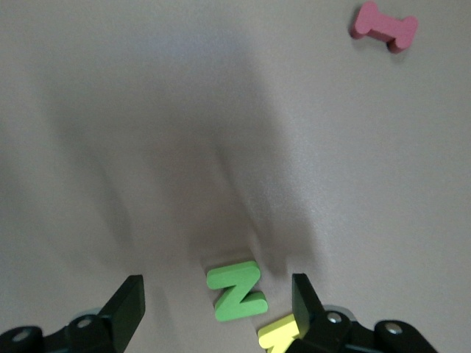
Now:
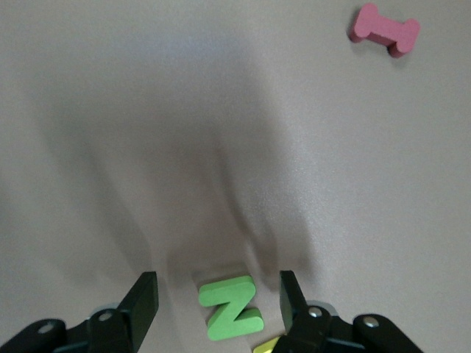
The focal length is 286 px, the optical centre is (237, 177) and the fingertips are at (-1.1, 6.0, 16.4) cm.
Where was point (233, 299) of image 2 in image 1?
[239, 282]
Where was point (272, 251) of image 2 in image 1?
[276, 238]
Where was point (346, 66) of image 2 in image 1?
[347, 62]
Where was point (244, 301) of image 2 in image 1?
[249, 285]
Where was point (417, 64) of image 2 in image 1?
[415, 59]
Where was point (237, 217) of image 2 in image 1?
[242, 206]
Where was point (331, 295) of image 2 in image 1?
[332, 279]
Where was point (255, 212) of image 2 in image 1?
[260, 201]
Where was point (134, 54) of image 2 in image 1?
[145, 50]
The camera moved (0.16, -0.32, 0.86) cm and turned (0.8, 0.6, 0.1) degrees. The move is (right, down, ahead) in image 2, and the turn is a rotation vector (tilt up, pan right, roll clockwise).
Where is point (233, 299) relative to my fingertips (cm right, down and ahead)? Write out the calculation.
In image 1: (239, 282)
Lens distortion: small
Without the rotation = (239, 282) rotated by (-0.8, -0.6, -0.1) degrees = (236, 287)
Shift in y = 287 - 299 = -12 px
Pixels from centre = 287 - 177 = 110 px
Depth = (focal length * move down - pixels from centre * move ahead) / shift = (286 * (-0.32) - 110 * 0.86) / (-12) = (-91.52 - 94.6) / (-12) = -186.12 / (-12) = 15.5 cm
Right of the camera = (x - centre x) * depth / focal length = (233 - 237) * 15.5 / 286 = -0.2 cm
Down from the camera = (y - centre y) * depth / focal length = (299 - 177) * 15.5 / 286 = 6.6 cm
Offset = (right, down, depth) - fingertips = (-0.2, 6.6, 15.5) - (-1.1, 6.0, 16.4) = (0.9, 0.6, -0.9) cm
Is that point where the fingertips would close? yes
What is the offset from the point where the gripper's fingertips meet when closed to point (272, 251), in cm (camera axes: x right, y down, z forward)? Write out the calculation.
In image 1: (276, 238)
Lens distortion: small
Without the rotation = (276, 238) rotated by (-0.8, -0.6, -0.1) degrees = (273, 242)
Shift in y = 242 - 251 = -9 px, too small to triangulate
Depth by eye: about 15.8 cm
Right of the camera = (x - centre x) * depth / focal length = (272 - 237) * 15.8 / 286 = 1.9 cm
Down from the camera = (y - centre y) * depth / focal length = (251 - 177) * 15.8 / 286 = 4.1 cm
Offset = (right, down, depth) - fingertips = (1.9, 4.1, 15.8) - (-1.1, 6.0, 16.4) = (3.0, -1.9, -0.6) cm
Is that point where the fingertips would close? no
